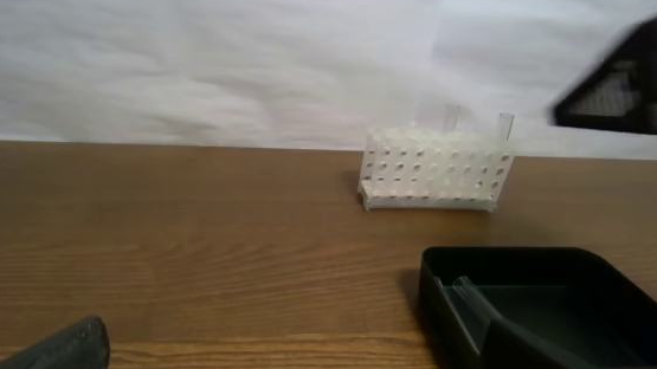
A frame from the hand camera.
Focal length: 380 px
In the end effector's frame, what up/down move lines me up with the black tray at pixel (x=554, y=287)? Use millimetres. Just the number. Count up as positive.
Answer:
-173
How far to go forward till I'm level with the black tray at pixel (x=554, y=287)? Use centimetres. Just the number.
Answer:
23.8
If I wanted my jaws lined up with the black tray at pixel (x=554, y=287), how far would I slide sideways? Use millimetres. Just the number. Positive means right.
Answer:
255
